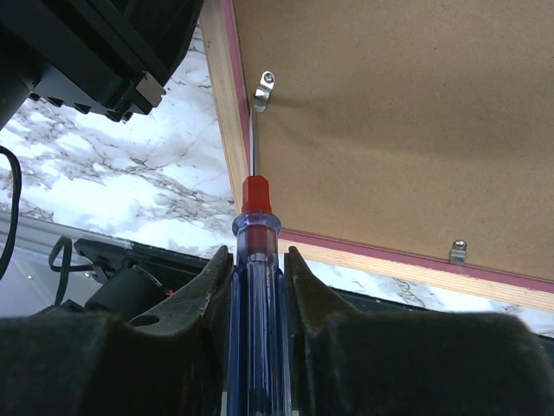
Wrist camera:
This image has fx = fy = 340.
Looking through the camera, the surface at (478, 22) is about 0.136m away.
Looking through the camera, the surface at (85, 164) is about 0.309m away.
Of the surface at (52, 15) and the surface at (371, 154), the one with the larger depth is the surface at (371, 154).
In this photo, of the surface at (176, 282) and the surface at (438, 275), the one closer to the camera is the surface at (438, 275).
From the viewpoint of this photo, the surface at (30, 142) is 0.321m away.
